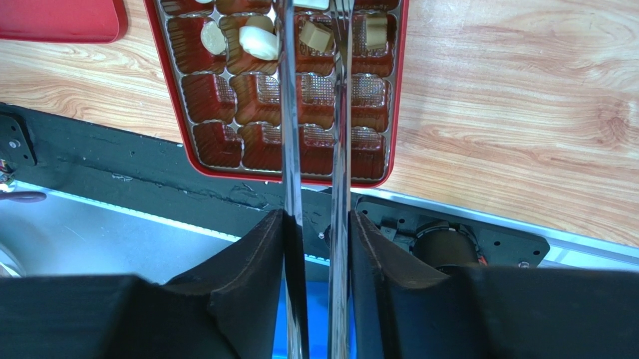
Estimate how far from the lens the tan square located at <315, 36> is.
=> around 24.8 cm
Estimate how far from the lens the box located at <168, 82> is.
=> around 25.8 cm
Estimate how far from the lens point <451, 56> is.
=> around 25.9 cm
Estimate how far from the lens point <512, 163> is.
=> around 29.6 cm
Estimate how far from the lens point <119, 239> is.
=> around 47.3 cm
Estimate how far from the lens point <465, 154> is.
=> around 30.1 cm
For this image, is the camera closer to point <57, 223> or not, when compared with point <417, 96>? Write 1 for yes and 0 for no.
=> 0
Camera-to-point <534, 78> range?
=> around 25.6 cm
